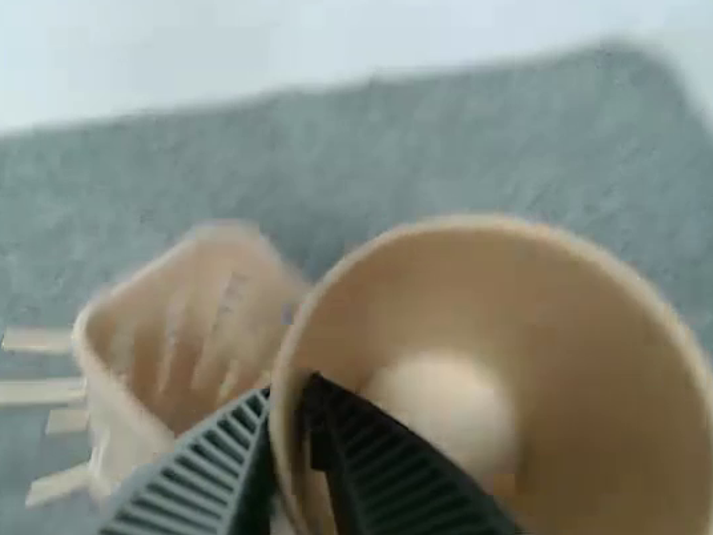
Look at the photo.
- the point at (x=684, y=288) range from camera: 17.5 inches
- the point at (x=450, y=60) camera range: 16.4 inches
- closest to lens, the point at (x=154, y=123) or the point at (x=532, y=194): the point at (x=154, y=123)
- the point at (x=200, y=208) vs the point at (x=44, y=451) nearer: the point at (x=44, y=451)
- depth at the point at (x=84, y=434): 10.8 inches
